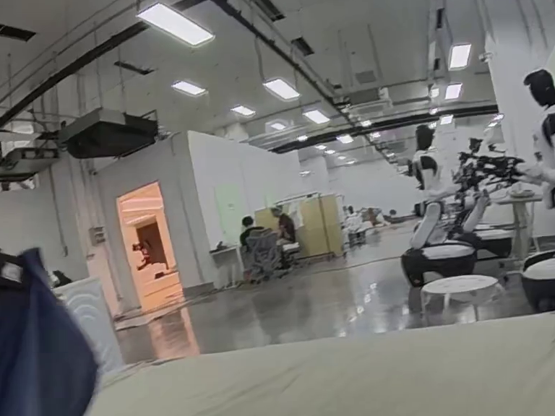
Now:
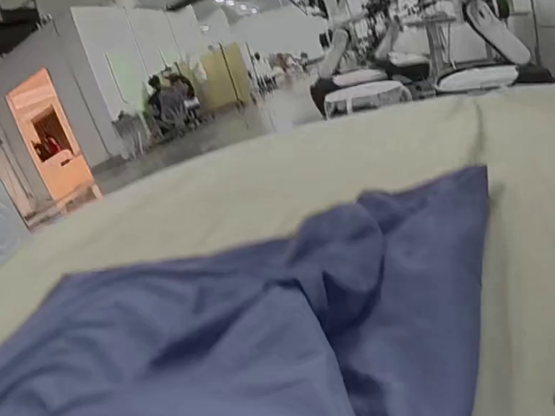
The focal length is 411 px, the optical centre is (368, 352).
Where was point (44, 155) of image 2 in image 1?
[141, 262]
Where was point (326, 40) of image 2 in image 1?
[420, 211]
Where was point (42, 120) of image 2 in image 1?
[144, 227]
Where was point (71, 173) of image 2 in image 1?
[163, 288]
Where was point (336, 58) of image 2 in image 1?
[428, 229]
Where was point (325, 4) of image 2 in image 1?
[422, 175]
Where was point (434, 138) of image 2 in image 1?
[543, 388]
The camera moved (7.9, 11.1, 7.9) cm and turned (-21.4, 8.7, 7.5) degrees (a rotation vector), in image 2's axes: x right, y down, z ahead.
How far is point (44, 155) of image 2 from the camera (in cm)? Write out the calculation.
In image 1: (141, 262)
Lens distortion: too large to triangulate
Depth ≈ 573.8 cm
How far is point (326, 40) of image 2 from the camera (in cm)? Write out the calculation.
In image 1: (420, 211)
Lens distortion: too large to triangulate
Depth ≈ 312.6 cm
